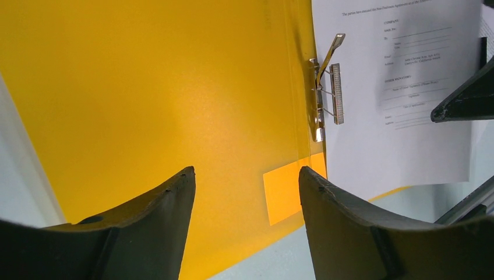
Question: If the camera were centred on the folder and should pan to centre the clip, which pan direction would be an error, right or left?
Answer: Left

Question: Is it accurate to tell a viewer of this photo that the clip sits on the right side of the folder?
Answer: Yes

